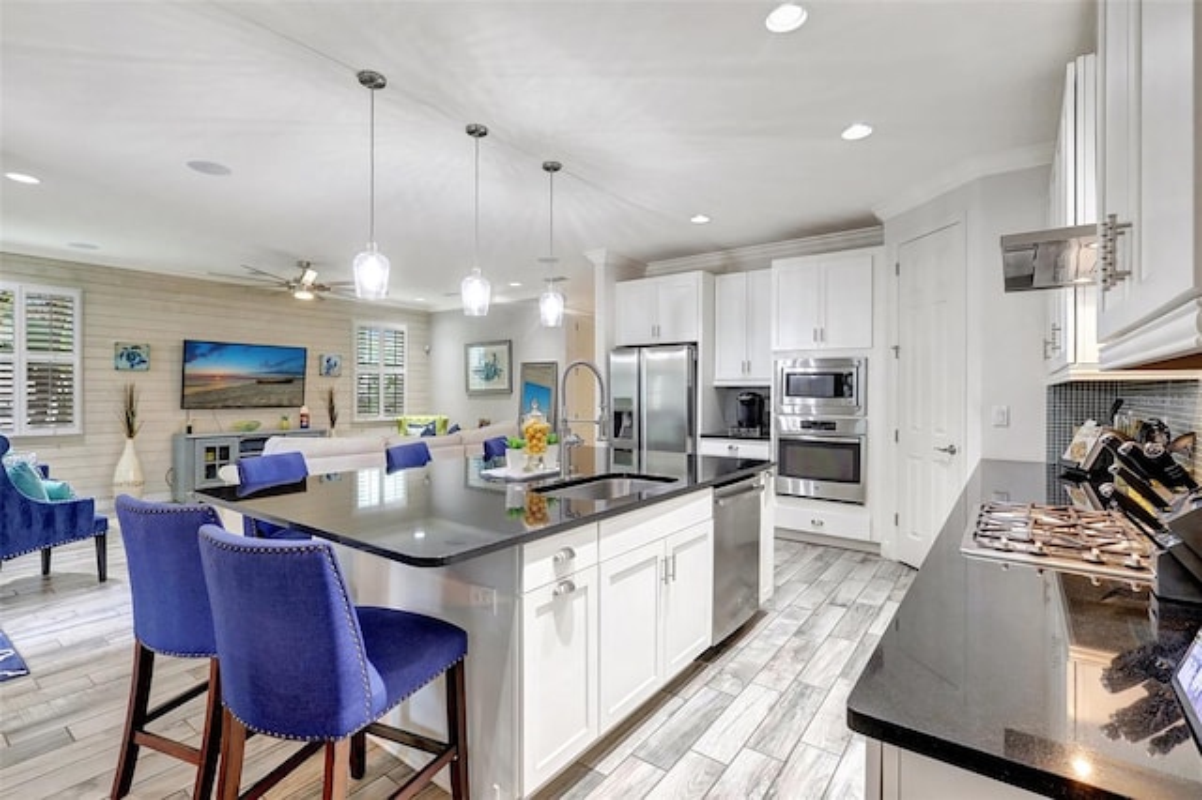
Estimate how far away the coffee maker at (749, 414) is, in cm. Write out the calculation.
Endpoints: (748, 390), (748, 432)
Physical size ≈ 38.0 cm
Apparent size = 432 - 390 = 42 px
Focal length ≈ 580 px
Distance = focal length * physical size / apparent size = 580 * 38.0 / 42 = 524.8 cm
